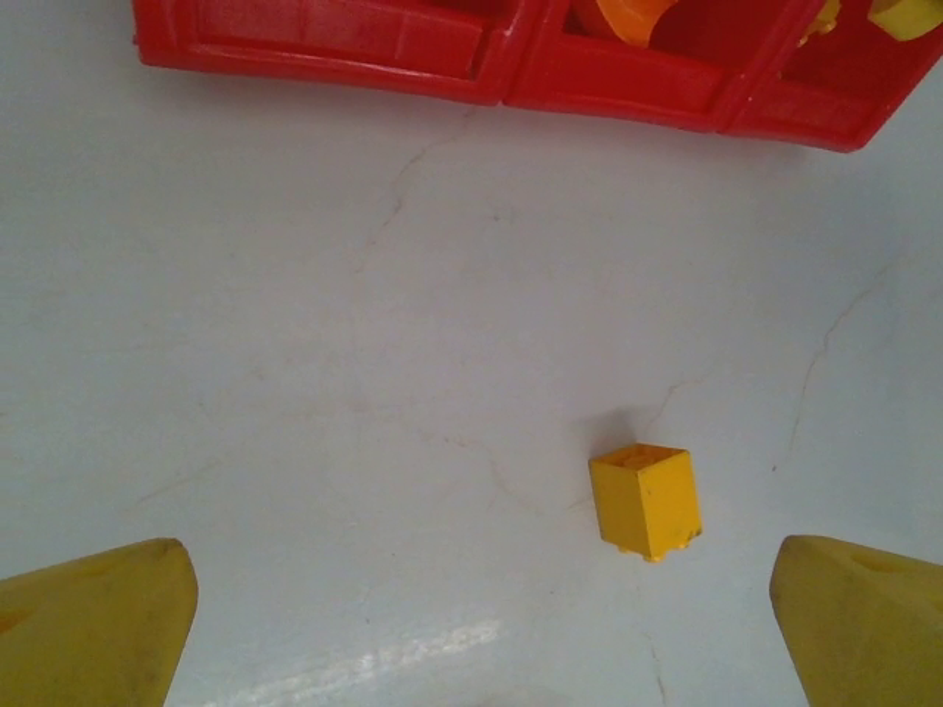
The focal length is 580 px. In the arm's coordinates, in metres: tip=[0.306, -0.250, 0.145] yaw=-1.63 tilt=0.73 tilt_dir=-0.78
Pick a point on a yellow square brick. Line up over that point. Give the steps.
Yellow square brick: at (644, 501)
Spot straight below the gripper: (297, 478)
Error right in the image ≈ 0.135 m
Error up in the image ≈ -0.016 m
Image right, in the arm's axes = (cos(yaw), sin(yaw)) = (cos(-1.63), sin(-1.63)) = (-0.059, -0.998)
Image up, in the arm's axes = (-sin(yaw), cos(yaw)) = (0.998, -0.059)
Move = error right × image right + error up × image up = 0.135 × (-0.059, -0.998) + (-0.016) × (0.998, -0.059) = (-0.024, -0.134) m
New position = tip + move = (0.306, -0.250) + (-0.024, -0.134) = (0.282, -0.384) m
Length of the move = √((-0.024)² + (-0.134)²) = 0.136 m
Lined up to begin with (within 0.02 m)? 0.136 ≥ 0.02, so no
